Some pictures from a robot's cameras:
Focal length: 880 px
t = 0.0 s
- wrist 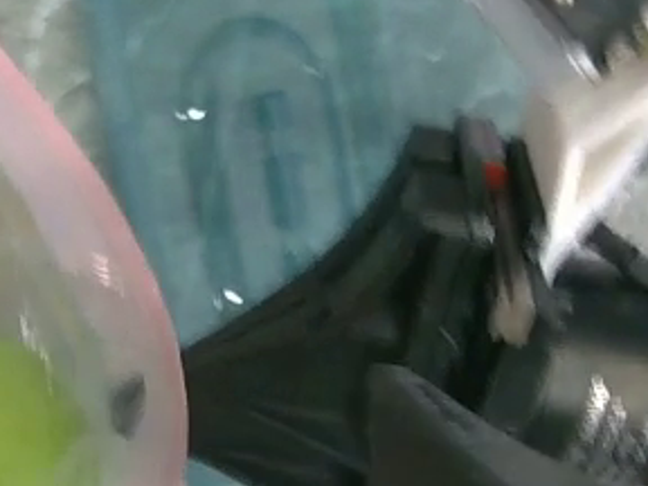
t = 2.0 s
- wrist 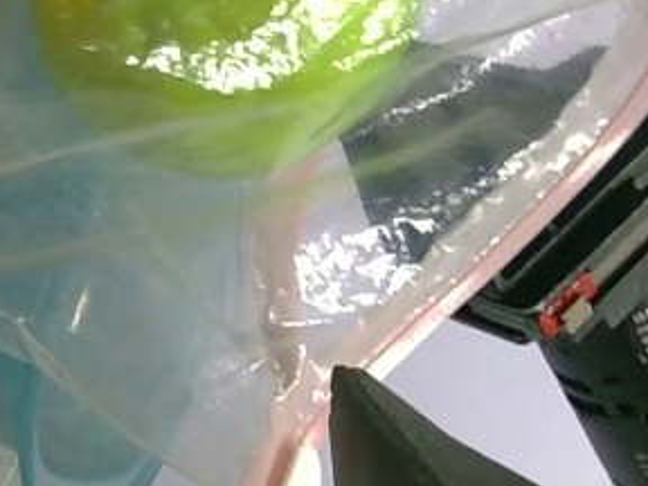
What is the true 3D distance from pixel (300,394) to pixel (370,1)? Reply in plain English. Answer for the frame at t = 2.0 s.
About 0.070 m apart.
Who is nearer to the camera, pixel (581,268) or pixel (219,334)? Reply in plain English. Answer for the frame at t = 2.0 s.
Pixel (219,334) is closest.
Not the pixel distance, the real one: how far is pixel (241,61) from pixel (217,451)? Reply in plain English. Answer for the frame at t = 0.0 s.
About 0.262 m.
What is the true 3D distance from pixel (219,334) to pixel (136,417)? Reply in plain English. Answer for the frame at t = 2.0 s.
About 0.022 m.
